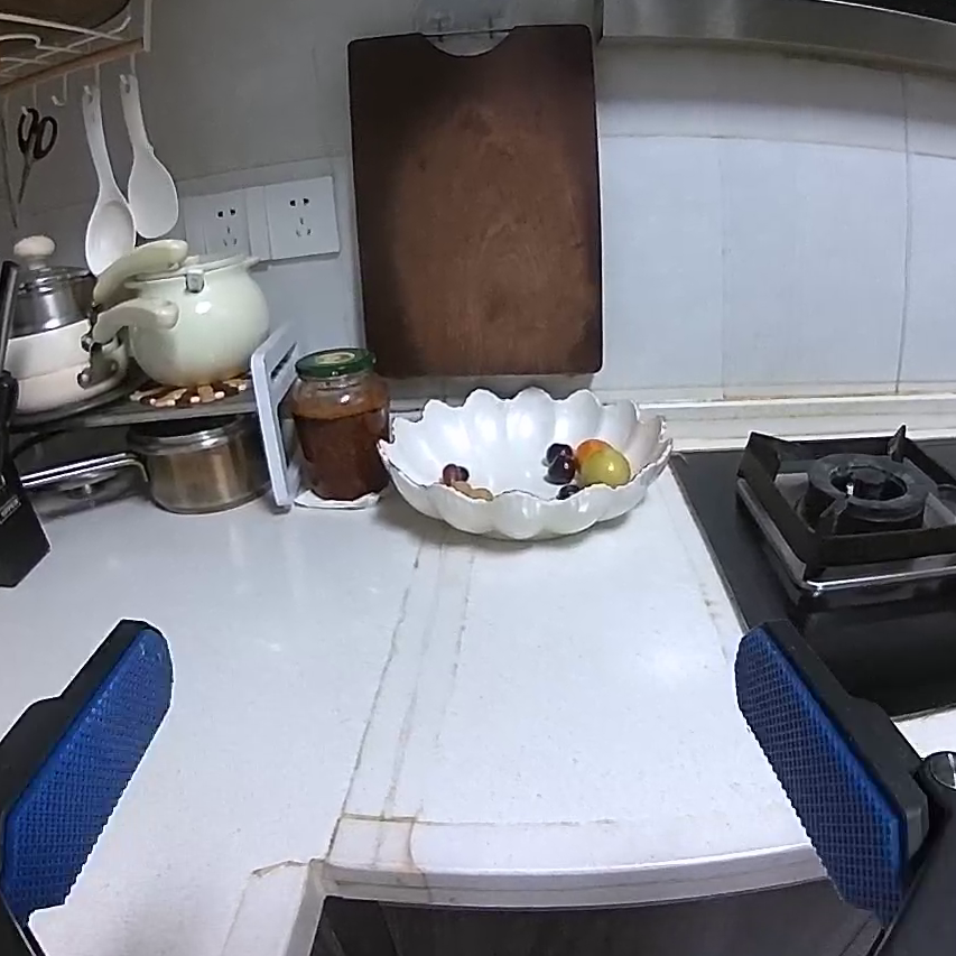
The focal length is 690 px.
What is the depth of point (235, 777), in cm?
35.7
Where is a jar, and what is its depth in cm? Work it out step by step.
Position in the image: (341, 425)
Edges: (295, 430), (388, 419)
Apparent size = √((388 − 295)² + (430 − 419)²) = 94 px
True size ≈ 9.5 cm
Depth = focal length × true size / apparent size = 690 × 9.5 / 94 = 69.7 cm
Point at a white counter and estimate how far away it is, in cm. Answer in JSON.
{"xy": [260, 677], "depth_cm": 44.9}
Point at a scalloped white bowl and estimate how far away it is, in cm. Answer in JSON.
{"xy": [526, 458], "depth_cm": 75.5}
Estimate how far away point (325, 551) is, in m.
0.613
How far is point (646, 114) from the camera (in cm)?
68.3
